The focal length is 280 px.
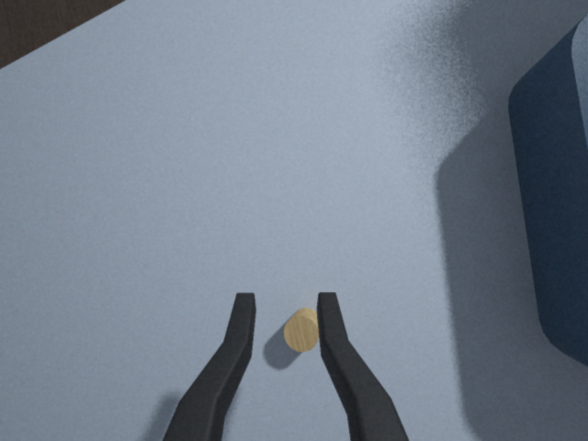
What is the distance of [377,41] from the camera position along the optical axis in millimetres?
225

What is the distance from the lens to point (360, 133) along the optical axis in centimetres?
22.3

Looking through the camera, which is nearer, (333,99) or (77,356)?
(333,99)

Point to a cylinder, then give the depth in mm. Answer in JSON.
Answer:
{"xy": [302, 330], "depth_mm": 200}

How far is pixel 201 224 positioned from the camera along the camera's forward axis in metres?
0.249

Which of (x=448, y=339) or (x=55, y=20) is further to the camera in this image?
(x=55, y=20)

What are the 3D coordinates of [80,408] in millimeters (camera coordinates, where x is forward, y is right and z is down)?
(265, -205, 180)

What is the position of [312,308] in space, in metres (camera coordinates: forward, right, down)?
(0.223, 0.015, 0.071)

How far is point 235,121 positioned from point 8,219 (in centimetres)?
27.6

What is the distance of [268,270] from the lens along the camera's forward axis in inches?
9.18

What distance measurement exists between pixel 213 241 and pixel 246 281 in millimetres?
47

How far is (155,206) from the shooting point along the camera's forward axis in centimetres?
26.1

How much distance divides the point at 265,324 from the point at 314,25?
25.8 cm

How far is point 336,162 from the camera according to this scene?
0.226m

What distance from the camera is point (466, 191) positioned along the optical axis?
20.4 centimetres

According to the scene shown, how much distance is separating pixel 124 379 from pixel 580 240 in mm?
357

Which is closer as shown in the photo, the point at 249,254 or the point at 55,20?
the point at 249,254

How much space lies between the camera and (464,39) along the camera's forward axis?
21.1cm
